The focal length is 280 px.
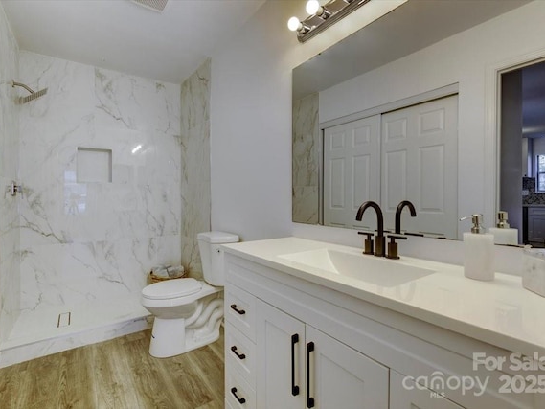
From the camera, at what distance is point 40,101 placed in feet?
8.51

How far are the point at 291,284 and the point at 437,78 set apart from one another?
3.12ft

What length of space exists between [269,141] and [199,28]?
1123mm

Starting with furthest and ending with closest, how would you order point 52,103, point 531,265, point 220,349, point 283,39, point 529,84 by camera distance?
point 52,103 → point 220,349 → point 283,39 → point 529,84 → point 531,265

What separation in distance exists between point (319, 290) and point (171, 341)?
64.0 inches

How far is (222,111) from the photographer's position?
7.99 ft

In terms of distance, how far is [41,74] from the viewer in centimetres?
260

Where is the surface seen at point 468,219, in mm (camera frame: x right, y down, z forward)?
(683, 53, 1006)

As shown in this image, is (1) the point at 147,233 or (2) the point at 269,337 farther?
(1) the point at 147,233

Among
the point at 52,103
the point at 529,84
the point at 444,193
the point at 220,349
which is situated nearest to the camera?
the point at 529,84

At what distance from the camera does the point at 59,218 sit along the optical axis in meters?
2.69

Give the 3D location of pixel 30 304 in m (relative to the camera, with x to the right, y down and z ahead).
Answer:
(-2.23, 0.92, 2.55)

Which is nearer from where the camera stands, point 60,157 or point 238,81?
point 238,81

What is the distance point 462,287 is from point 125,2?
243cm

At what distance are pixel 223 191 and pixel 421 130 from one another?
164cm

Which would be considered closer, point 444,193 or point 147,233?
point 444,193

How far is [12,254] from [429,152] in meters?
3.06

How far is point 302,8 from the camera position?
1622mm

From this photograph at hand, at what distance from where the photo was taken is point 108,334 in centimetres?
226

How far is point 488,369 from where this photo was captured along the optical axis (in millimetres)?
545

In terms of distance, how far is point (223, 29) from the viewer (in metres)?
2.21

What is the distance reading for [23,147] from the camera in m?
2.52

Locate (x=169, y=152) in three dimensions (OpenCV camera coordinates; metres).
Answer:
(-1.22, -0.61, 3.29)
